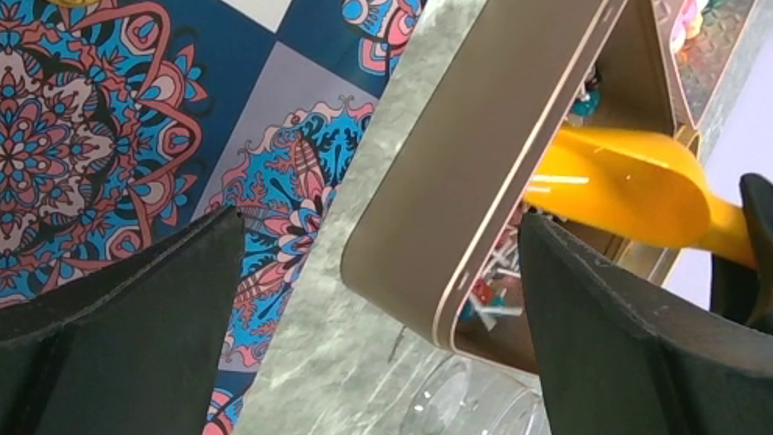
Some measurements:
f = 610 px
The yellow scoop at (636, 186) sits 0.20 meters from the gripper's fingertips.
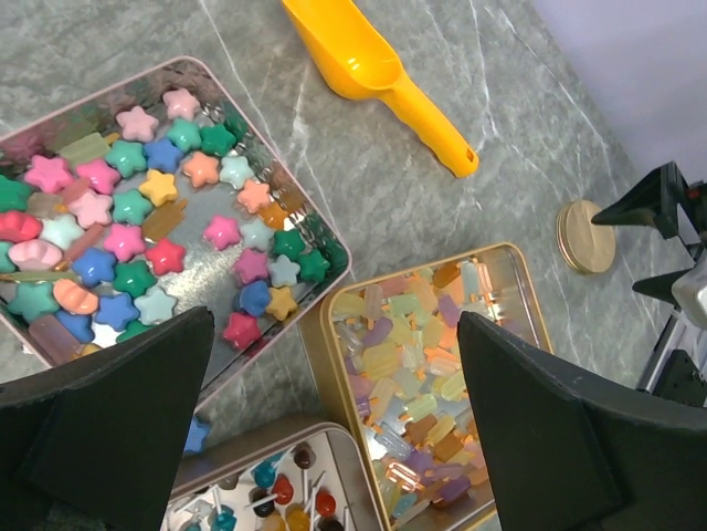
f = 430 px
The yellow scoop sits 0.26 meters from the gripper's fingertips.
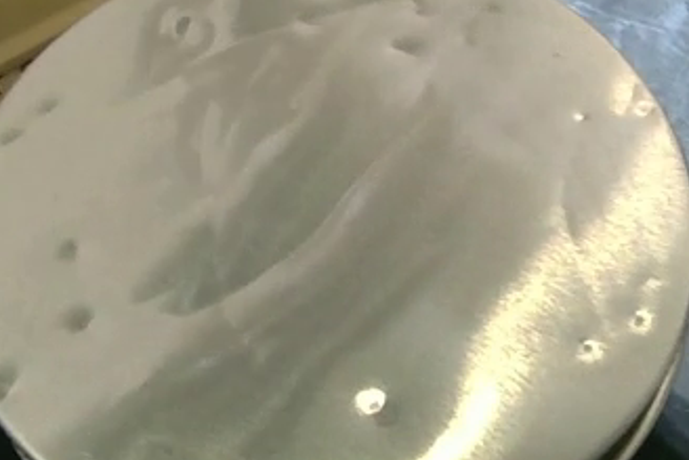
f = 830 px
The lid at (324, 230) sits 0.06 meters from the gripper's fingertips.
